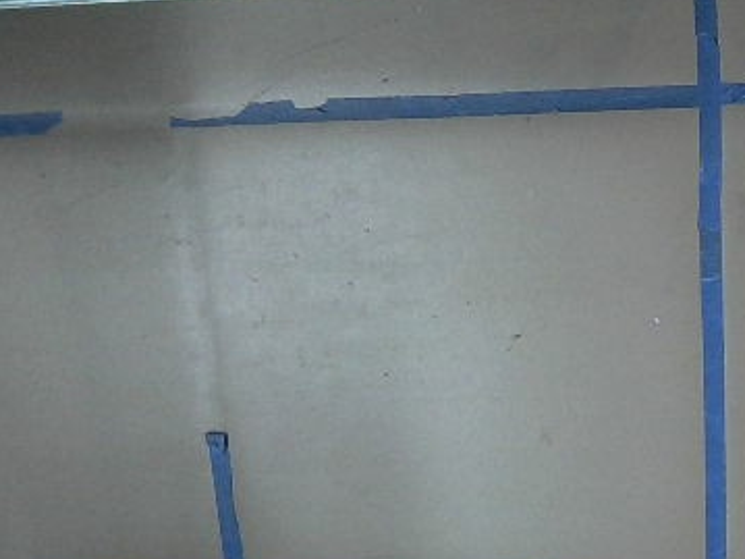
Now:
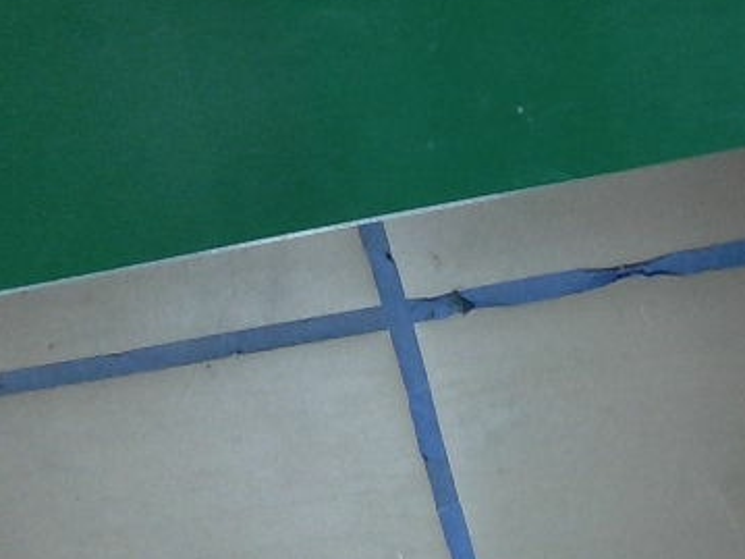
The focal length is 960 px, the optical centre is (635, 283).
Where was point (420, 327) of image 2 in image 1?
[726, 108]
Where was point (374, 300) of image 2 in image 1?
[693, 78]
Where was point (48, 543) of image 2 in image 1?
[328, 268]
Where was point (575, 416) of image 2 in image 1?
out of view
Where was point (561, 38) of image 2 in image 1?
out of view
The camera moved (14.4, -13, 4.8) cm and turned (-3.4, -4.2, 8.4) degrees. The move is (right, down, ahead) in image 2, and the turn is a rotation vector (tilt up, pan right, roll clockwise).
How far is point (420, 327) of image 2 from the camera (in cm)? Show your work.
In image 1: (726, 108)
Lens distortion: small
Without the rotation = (726, 108) rotated by (3.4, 4.2, -8.4) degrees = (768, 30)
Disparity in x = 768 - 420 = 348 px
Pixels from centre = 768 - 635 = 133 px
Depth = (focal length * move right - pixels from centre * move ahead) / disparity = (960 * 14.4 - 133 * 4.8) / 348 = (13824 - 638.4) / 348 = 13185.6 / 348 = 37.9 cm
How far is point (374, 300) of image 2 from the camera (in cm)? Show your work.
In image 1: (693, 78)
Lens distortion: small
Without the rotation = (693, 78) rotated by (3.4, 4.2, -8.4) degrees = (730, 5)
Disparity in x = 730 - 374 = 356 px
Pixels from centre = 730 - 635 = 95 px
Depth = (focal length * move right - pixels from centre * move ahead) / disparity = (960 * 14.4 - 95 * 4.8) / 356 = (13824 - 456) / 356 = 13368 / 356 = 37.6 cm
